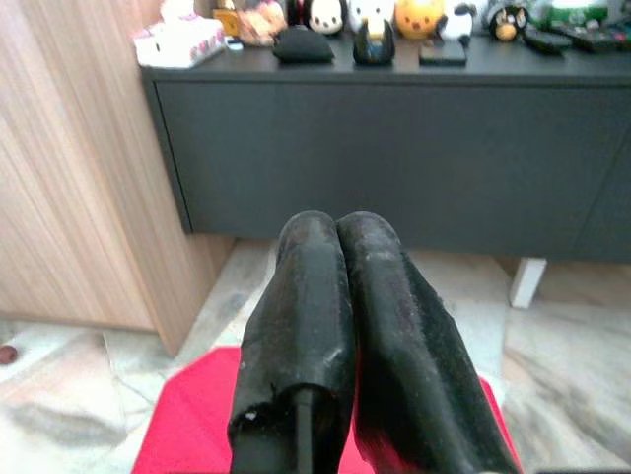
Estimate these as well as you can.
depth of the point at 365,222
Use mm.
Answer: 85
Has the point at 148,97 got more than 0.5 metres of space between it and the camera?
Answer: yep
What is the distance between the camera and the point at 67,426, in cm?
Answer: 73.9
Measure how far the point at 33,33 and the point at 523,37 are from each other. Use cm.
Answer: 81.2
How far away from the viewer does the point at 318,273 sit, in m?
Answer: 0.064
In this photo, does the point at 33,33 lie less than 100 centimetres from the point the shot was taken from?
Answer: yep
